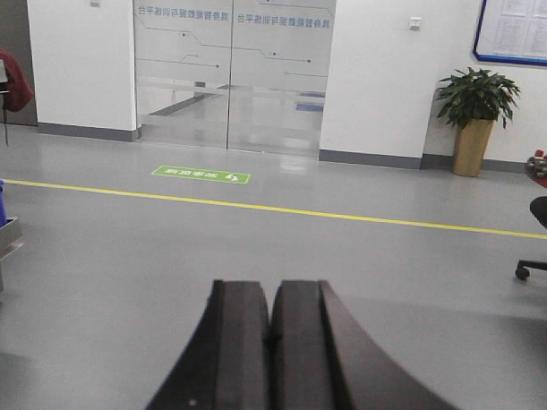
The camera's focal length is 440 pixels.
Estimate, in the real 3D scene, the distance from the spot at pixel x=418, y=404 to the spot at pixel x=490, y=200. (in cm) 368 cm
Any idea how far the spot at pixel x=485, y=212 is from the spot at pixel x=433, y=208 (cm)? 35 cm
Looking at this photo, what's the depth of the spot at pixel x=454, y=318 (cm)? 184 cm
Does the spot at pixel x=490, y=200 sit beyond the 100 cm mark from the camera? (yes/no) yes
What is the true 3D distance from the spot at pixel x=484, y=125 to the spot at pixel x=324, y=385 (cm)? 429 cm
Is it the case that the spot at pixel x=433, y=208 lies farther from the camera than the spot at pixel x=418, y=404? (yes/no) yes
